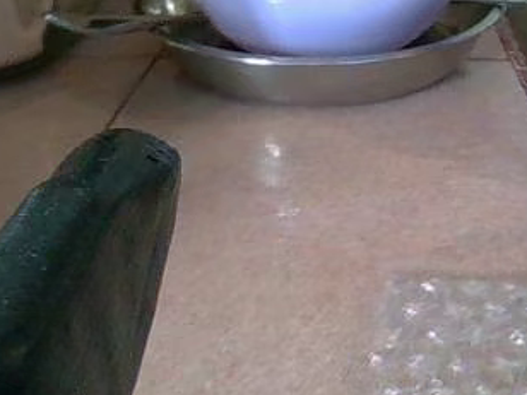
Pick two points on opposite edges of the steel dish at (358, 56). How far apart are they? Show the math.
Physical span ≈ 13.2 cm
Edge pixels: (176, 65), (470, 51)
Span in pixels = sqrt((470 - 176)^2 + (65 - 51)^2) = 294 px
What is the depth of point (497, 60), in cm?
34.8
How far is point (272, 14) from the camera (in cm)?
28.9
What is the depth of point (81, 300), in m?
0.07
